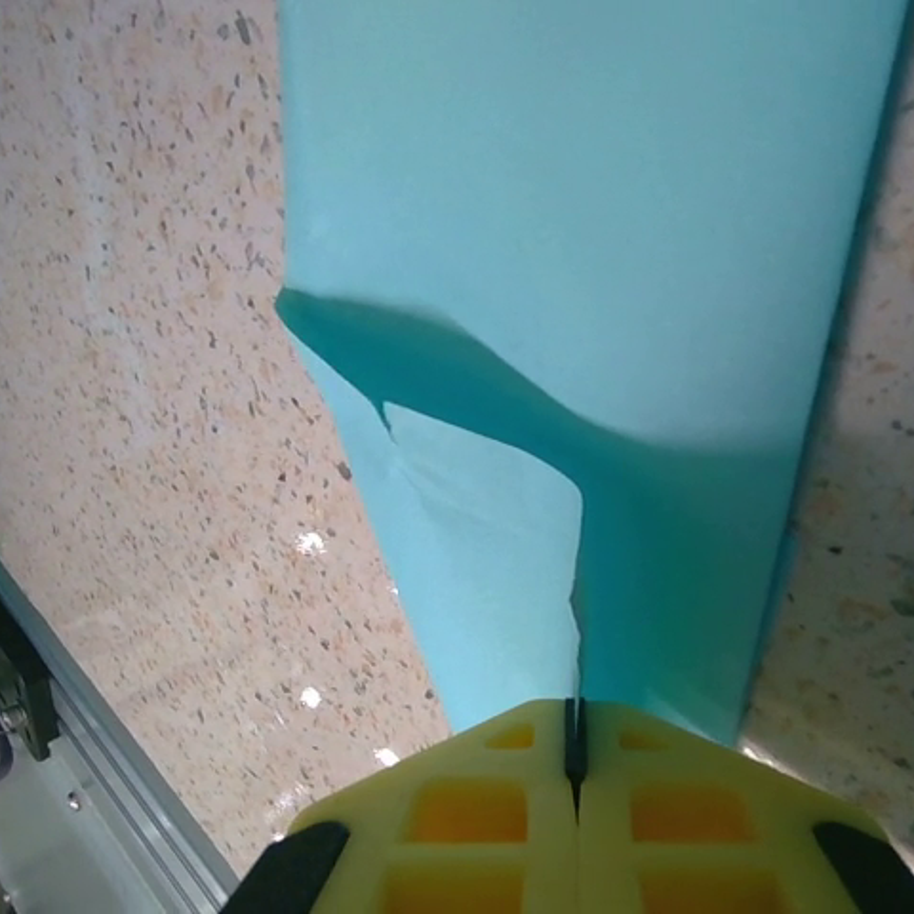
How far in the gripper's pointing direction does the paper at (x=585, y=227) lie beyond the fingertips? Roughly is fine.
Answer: Around 1 inch to go.
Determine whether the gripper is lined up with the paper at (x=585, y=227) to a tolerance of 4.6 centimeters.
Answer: no
